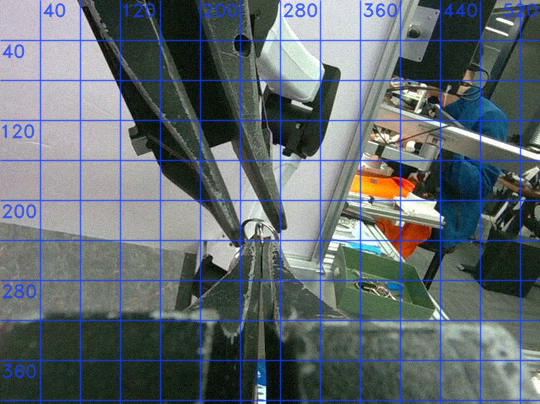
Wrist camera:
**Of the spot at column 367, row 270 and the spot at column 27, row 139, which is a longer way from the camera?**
The spot at column 367, row 270

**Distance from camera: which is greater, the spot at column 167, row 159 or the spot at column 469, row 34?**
The spot at column 469, row 34

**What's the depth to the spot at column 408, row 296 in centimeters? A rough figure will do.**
87 centimetres

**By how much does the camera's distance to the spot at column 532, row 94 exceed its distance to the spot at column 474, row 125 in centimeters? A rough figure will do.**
266 centimetres

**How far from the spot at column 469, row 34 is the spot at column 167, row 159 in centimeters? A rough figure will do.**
86 centimetres

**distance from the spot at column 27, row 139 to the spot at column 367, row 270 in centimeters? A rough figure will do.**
83 centimetres

